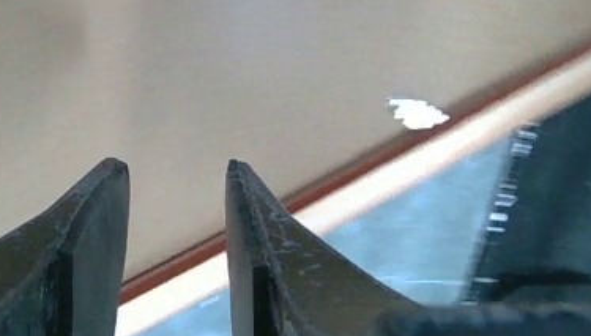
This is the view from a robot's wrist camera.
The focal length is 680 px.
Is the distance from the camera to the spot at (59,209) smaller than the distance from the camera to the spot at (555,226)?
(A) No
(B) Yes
B

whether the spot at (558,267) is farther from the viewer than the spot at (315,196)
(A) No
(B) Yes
B

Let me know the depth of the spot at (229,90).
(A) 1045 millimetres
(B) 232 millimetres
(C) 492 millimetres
B

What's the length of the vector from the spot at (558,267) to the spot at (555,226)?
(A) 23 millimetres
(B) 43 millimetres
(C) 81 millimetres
A

